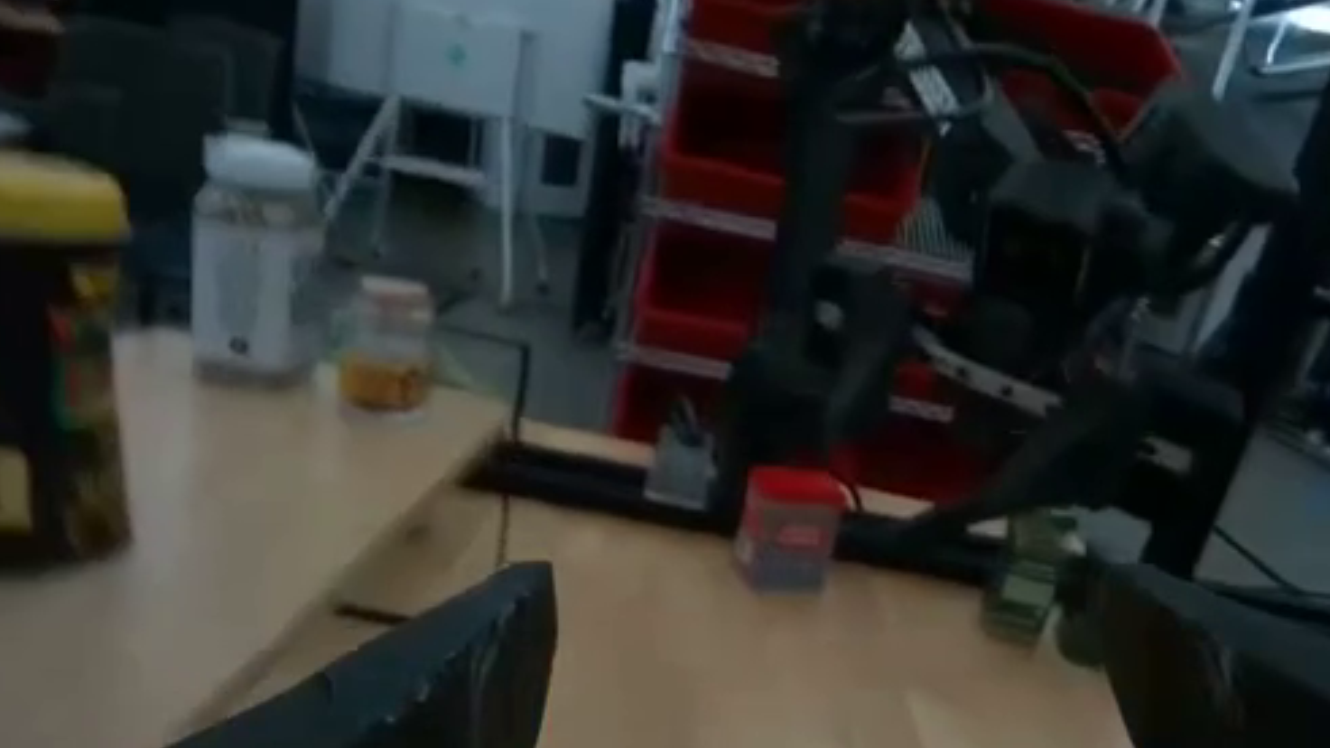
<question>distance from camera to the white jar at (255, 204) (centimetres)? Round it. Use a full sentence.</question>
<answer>In this image, the depth of the white jar at (255, 204) is roughly 38 centimetres.</answer>
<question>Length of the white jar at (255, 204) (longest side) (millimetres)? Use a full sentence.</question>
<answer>The estimated length of the white jar at (255, 204) is 107 millimetres.</answer>
